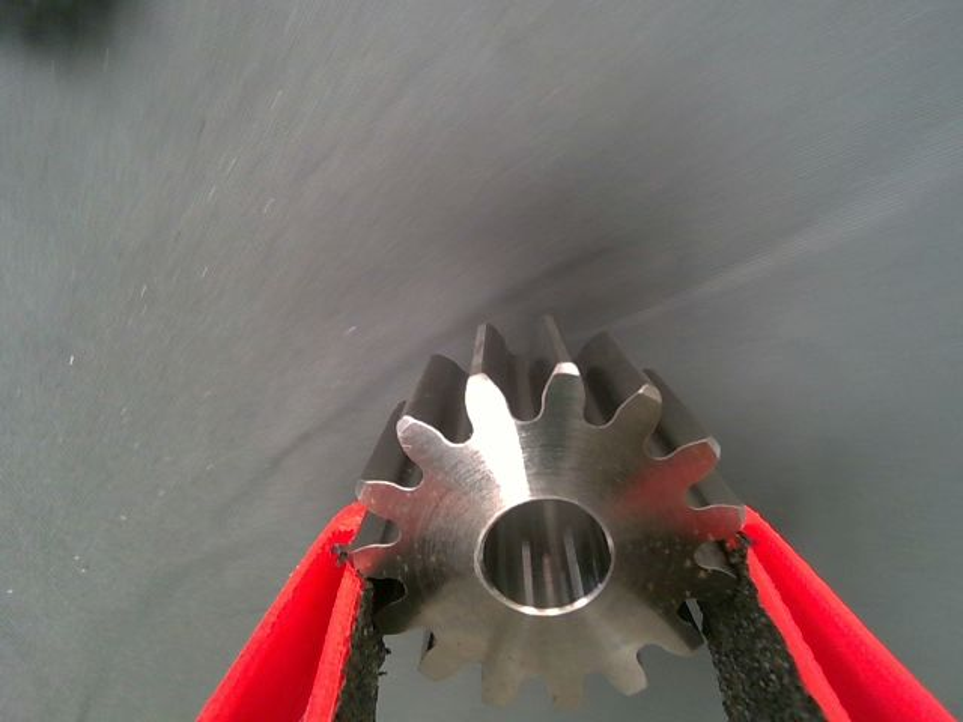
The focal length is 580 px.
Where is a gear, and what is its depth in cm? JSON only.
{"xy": [492, 458], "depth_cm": 6.9}
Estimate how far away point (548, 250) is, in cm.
12.8
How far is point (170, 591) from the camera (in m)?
0.16
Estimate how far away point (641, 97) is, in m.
0.12
